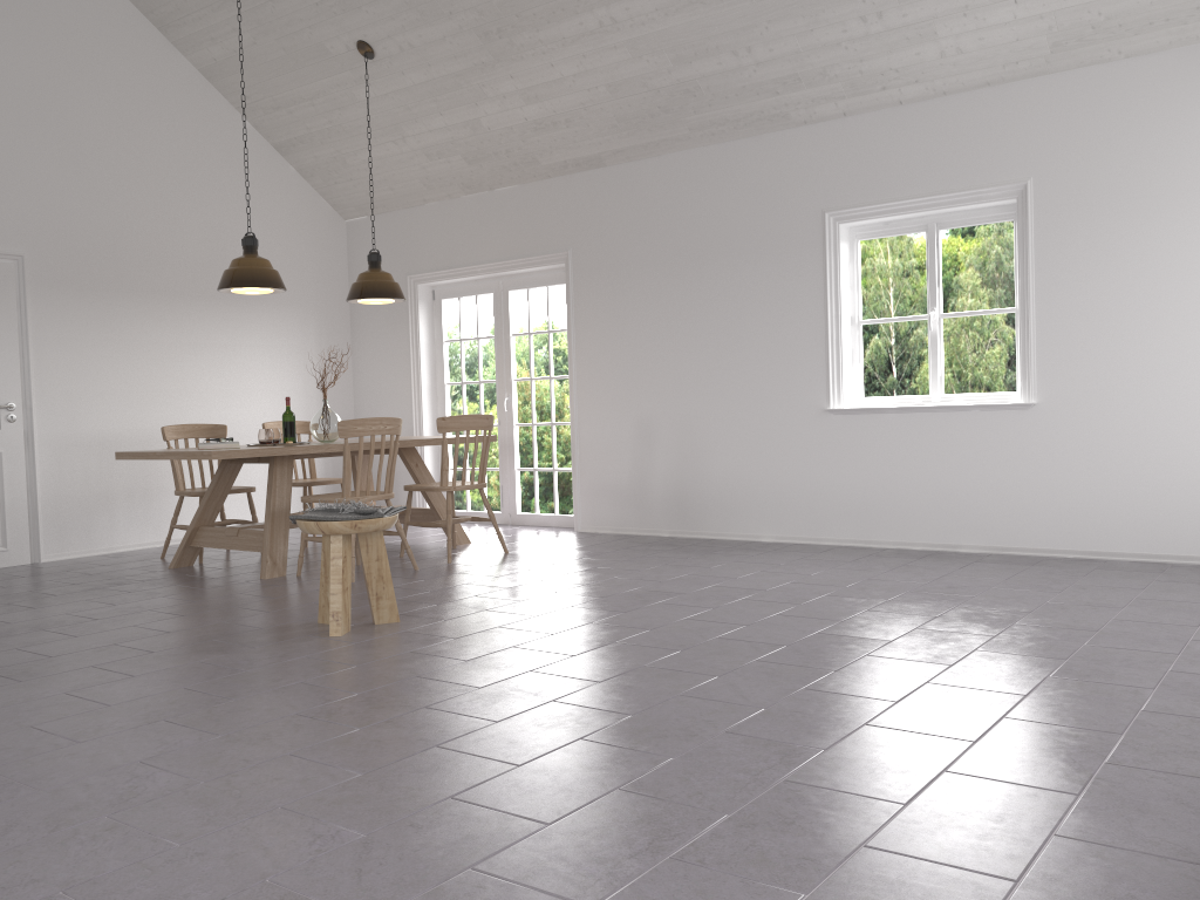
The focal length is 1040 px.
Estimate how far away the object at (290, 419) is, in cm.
659.2
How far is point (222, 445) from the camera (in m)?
6.20
